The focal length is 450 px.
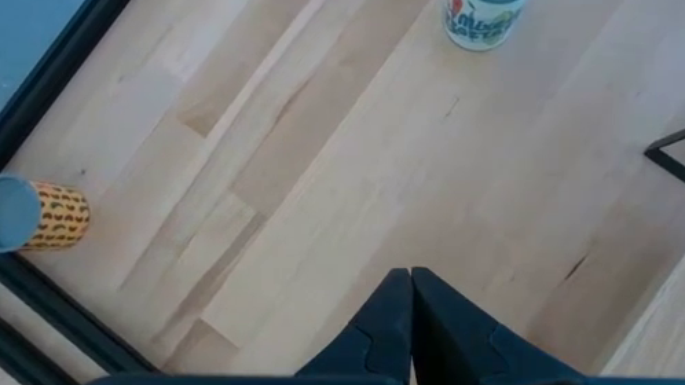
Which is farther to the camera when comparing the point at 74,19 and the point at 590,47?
the point at 74,19

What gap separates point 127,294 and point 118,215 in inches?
2.91

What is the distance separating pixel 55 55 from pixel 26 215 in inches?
6.36

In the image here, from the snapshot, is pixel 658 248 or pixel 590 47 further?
pixel 590 47

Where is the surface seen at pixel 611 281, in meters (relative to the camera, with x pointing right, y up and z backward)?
(0.229, -0.075, -0.363)

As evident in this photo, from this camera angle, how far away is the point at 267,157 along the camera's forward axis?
41.2 cm

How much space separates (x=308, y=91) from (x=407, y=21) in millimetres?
112

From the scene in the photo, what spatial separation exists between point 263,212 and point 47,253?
0.210 meters

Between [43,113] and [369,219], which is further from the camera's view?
[43,113]

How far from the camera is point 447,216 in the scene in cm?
38.6

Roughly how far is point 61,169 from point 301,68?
0.814 feet

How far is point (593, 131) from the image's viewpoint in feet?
1.249

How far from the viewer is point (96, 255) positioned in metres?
0.419

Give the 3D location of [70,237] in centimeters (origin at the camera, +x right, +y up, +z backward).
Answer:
(-24.5, -4.1, -41.1)

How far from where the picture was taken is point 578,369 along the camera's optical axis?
0.356m

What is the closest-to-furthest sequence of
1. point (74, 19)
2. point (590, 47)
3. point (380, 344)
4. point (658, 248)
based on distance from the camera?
point (380, 344) < point (658, 248) < point (590, 47) < point (74, 19)

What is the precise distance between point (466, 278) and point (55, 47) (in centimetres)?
43.3

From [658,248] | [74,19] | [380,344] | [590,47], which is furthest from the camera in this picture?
[74,19]

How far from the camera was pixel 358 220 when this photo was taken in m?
0.395

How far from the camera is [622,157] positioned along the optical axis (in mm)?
375

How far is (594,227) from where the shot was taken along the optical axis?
37.0cm

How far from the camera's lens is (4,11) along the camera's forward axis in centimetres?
45.6

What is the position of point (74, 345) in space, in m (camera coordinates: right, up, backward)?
(-0.235, -0.135, -0.395)
